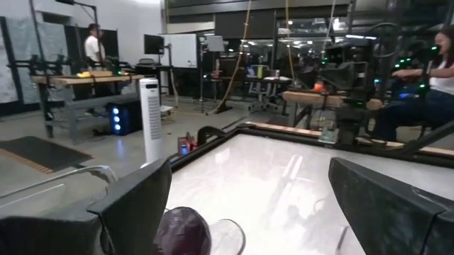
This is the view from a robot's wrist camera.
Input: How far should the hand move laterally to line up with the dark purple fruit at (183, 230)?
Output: From here, 4.6 cm to the left.
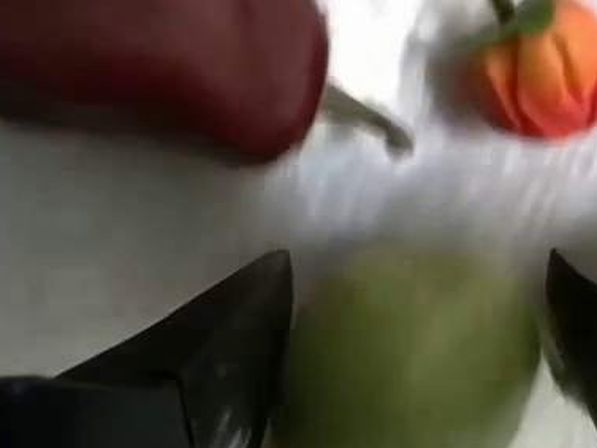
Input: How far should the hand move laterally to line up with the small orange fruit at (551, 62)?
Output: From here, 2.5 cm to the right.
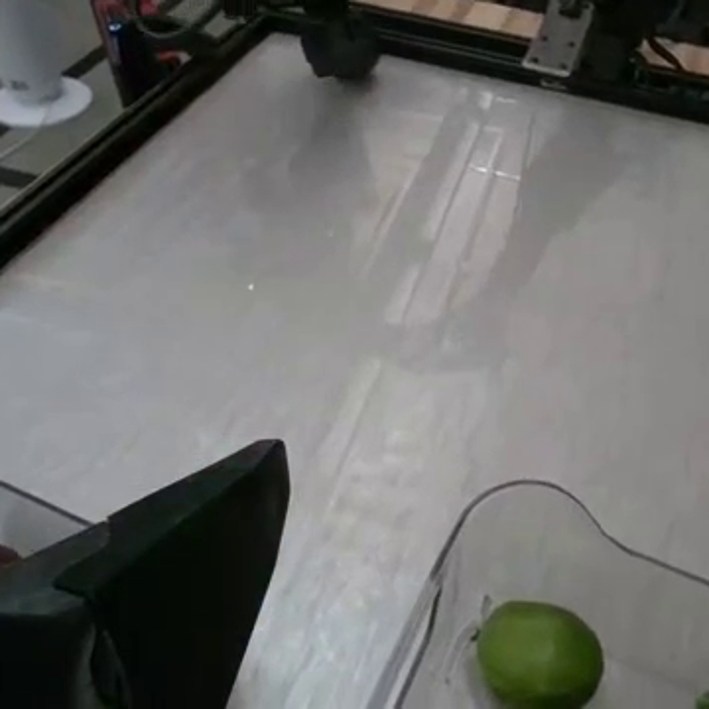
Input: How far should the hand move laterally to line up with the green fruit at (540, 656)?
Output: From here, 2.6 cm to the right.
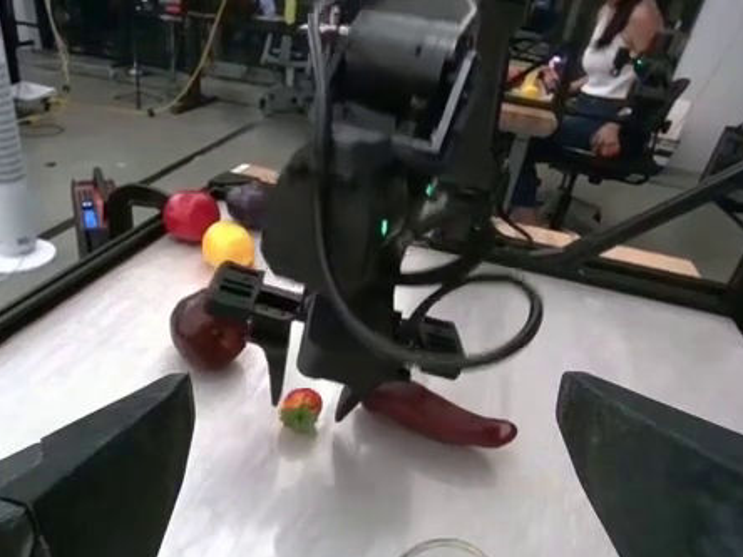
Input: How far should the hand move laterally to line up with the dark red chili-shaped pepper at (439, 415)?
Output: From here, 7.6 cm to the right.
